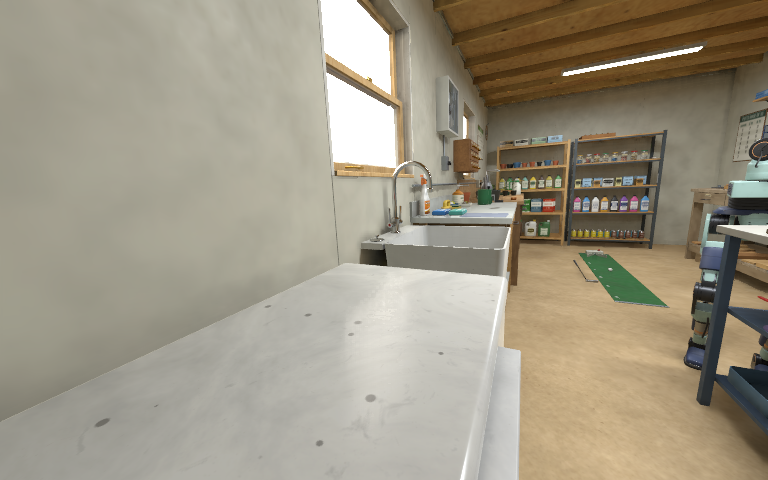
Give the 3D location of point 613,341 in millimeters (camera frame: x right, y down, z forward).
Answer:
(1554, 687, 1899)

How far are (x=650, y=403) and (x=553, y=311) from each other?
102.9 centimetres

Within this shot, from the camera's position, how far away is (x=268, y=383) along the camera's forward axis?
37.1 cm

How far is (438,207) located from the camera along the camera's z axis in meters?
2.347

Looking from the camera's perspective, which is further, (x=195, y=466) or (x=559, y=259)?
(x=559, y=259)

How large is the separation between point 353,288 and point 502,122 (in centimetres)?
544.0

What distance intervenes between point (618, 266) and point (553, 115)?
2772 millimetres

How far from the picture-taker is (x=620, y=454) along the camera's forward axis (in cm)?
112.6

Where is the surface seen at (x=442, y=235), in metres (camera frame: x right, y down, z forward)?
(0.344, -0.026, 1.650)

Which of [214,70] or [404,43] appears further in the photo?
[404,43]

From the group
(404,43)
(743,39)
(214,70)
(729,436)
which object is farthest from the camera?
(743,39)

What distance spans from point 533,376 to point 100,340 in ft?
6.052

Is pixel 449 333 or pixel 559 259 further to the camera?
pixel 559 259

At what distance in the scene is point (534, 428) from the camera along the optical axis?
126.3 centimetres

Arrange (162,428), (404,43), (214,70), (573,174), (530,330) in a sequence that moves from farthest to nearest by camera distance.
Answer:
(573,174)
(530,330)
(404,43)
(214,70)
(162,428)

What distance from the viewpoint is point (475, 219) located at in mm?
1629

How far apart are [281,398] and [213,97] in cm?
66.1

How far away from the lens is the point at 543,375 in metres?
1.602

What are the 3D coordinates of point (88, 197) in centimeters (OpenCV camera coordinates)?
(-49.2, -7.1, 46.7)

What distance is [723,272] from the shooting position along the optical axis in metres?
1.228

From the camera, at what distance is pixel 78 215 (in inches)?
18.00

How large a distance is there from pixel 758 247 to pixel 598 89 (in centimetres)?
289.8

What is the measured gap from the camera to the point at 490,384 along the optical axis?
36.4 cm
